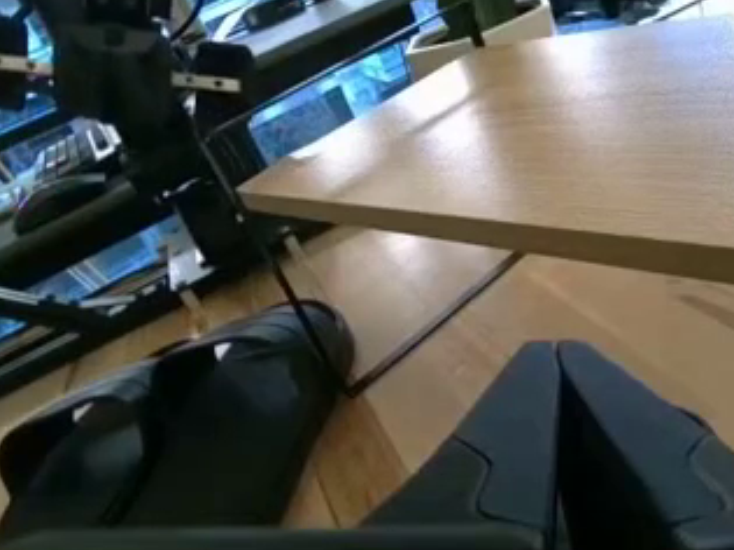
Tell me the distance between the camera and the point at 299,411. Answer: The point at 299,411 has a depth from the camera of 44.2 cm.
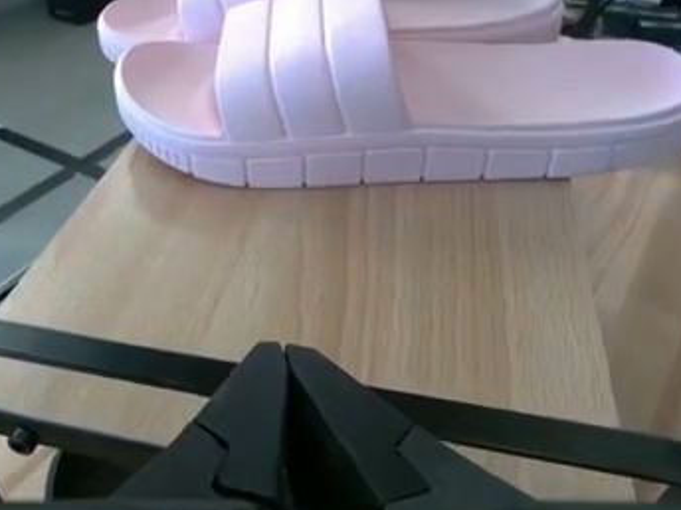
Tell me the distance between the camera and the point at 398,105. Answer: The point at 398,105 has a depth from the camera of 24.9 cm.
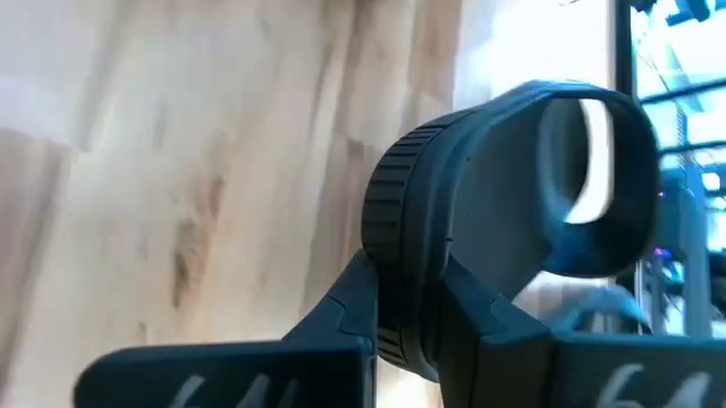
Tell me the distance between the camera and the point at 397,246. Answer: The point at 397,246 has a depth from the camera of 9.2 cm.
